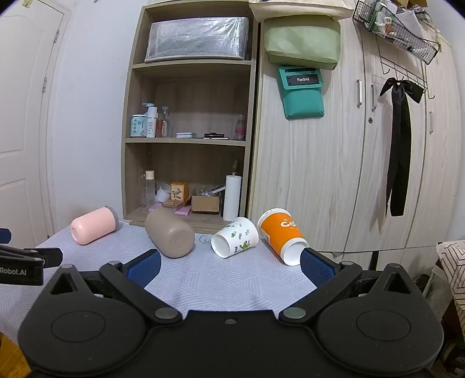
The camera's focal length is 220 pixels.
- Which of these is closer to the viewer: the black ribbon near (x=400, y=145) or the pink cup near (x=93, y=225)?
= pink cup
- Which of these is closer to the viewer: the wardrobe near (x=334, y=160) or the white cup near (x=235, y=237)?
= white cup
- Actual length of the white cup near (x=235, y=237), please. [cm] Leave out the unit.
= 9.7
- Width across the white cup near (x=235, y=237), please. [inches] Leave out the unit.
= 2.3
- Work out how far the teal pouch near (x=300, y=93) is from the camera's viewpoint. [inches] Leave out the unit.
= 22.4
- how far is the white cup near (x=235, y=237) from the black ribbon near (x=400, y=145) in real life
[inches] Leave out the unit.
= 23.4
